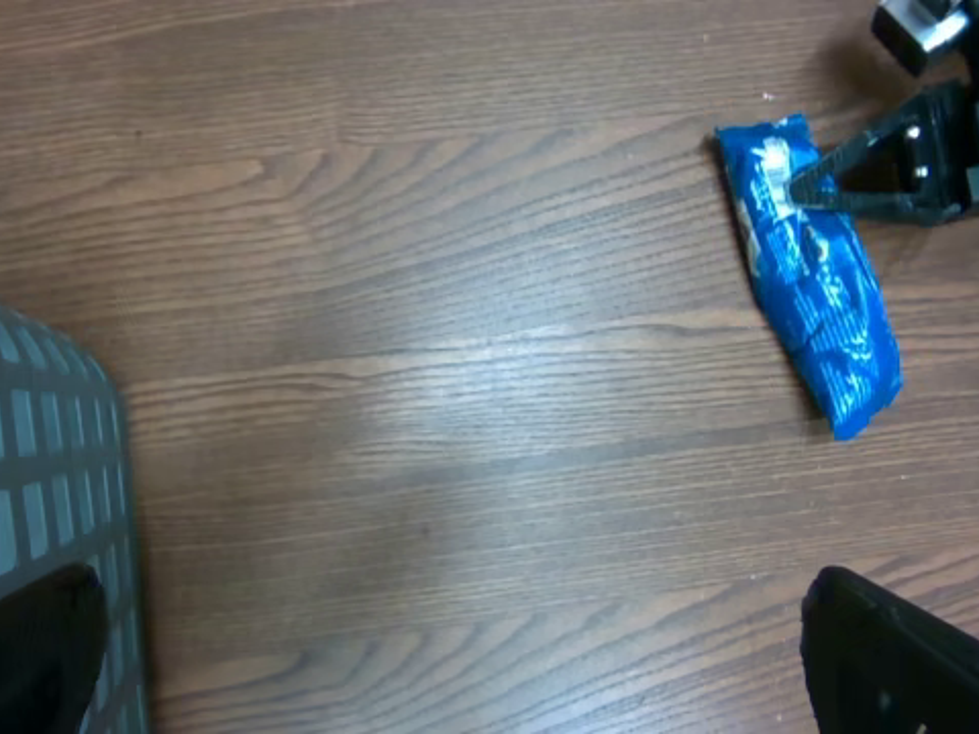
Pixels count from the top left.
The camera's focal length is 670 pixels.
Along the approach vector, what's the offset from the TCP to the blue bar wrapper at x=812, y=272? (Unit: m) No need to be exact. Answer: 0.29 m
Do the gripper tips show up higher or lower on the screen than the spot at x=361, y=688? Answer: higher
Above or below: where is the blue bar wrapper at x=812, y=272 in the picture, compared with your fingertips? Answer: above
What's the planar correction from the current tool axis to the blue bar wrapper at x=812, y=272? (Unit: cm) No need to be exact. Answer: 21 cm to the right, then 4 cm down
